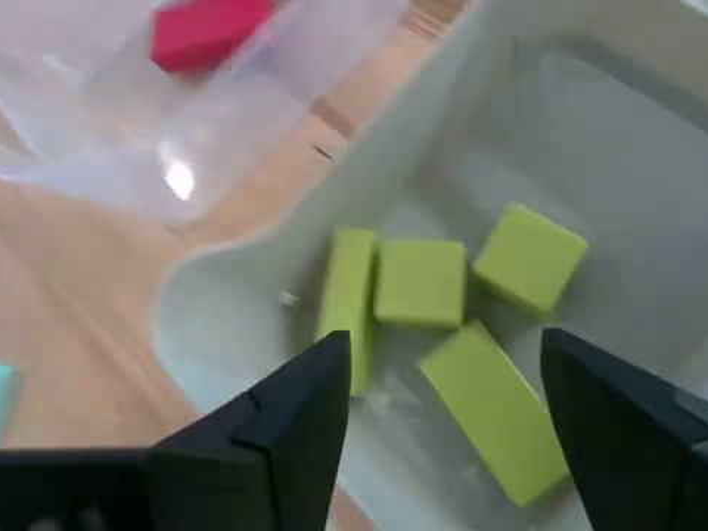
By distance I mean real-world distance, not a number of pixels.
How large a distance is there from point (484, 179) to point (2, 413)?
25.8cm

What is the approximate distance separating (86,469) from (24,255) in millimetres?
284

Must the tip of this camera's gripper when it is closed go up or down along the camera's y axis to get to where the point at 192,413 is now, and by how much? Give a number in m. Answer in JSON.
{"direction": "down", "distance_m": 0.048}

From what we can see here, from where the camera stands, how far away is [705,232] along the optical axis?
0.170 metres

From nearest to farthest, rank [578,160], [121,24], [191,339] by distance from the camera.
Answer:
[191,339], [578,160], [121,24]

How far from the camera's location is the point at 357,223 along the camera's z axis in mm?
204

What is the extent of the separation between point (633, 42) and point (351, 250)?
0.447 ft

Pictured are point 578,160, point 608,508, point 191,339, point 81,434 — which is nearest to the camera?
point 608,508

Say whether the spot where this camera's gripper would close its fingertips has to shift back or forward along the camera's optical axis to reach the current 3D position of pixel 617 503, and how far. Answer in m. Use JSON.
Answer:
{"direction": "back", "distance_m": 0.037}

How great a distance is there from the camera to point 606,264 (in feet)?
0.591

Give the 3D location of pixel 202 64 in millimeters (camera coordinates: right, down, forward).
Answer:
(-78, -105, 258)

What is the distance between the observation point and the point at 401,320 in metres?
0.174

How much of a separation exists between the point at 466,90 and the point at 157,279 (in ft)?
0.562

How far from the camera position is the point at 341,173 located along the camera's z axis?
0.172m

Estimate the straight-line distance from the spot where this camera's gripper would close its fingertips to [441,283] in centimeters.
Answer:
6.4

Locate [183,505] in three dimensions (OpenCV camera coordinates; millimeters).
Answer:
(-15, 21, 44)

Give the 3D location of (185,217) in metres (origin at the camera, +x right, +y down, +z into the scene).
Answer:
(-0.083, -0.024, 0.249)

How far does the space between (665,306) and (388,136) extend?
4.86 inches

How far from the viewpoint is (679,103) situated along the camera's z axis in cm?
18.0

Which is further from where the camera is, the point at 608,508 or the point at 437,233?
the point at 437,233

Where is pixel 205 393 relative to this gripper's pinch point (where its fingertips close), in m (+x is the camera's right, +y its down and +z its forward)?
(-0.063, 0.016, 0.029)

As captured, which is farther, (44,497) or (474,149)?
(474,149)

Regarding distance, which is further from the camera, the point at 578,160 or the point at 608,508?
the point at 578,160

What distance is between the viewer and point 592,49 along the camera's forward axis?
19.3 cm

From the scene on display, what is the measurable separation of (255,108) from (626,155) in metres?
0.177

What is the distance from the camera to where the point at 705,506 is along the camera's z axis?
0.051m

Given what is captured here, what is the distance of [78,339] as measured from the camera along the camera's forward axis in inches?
9.88
